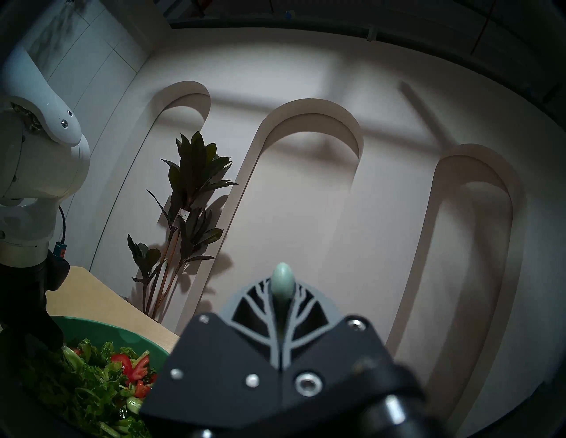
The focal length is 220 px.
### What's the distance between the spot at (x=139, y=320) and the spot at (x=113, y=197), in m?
About 2.07m.

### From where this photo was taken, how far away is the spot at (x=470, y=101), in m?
About 1.38m.

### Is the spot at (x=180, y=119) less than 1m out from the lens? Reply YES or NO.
NO.

